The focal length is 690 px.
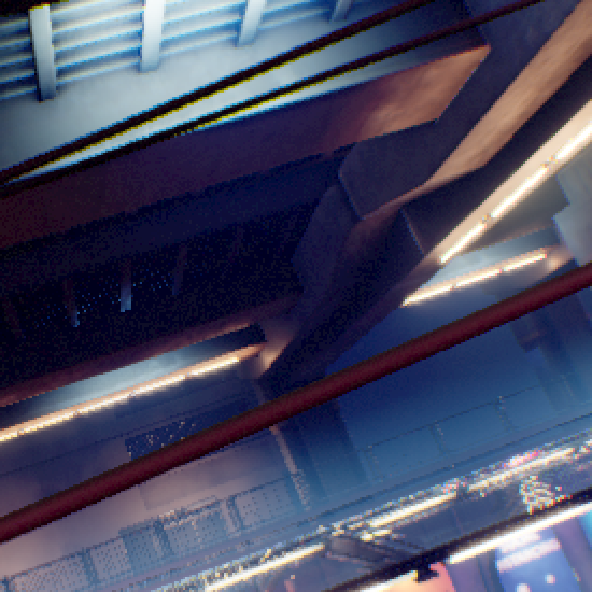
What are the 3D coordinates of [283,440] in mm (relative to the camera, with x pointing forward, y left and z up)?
(32506, 679, -6883)

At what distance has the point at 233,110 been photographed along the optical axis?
3.26 m

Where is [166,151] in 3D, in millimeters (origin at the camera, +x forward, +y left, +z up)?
(11994, 2251, 2394)

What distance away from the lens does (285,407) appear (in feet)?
3.68

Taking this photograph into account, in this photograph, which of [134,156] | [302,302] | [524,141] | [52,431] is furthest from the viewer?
[52,431]

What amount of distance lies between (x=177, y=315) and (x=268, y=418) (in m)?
21.6

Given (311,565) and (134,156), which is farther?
(311,565)

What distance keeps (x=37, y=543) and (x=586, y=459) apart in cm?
2885

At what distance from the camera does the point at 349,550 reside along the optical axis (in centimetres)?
1038

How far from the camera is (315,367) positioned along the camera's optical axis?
30.1 m

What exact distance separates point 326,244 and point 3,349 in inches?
410

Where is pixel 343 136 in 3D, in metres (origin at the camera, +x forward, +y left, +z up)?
(14.56, -0.76, 2.98)

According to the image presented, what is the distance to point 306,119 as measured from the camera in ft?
43.5

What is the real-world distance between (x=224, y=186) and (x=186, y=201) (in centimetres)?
105

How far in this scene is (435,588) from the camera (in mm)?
21906

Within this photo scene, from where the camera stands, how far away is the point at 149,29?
11.1m

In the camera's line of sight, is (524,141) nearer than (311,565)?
Yes

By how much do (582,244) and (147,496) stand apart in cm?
2651

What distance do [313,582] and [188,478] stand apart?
2182cm

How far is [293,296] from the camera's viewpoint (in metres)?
23.9

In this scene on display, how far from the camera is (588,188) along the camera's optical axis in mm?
26831

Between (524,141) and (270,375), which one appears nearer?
(524,141)

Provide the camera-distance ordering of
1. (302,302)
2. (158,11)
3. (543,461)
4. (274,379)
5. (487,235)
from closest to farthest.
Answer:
(158,11), (543,461), (302,302), (487,235), (274,379)
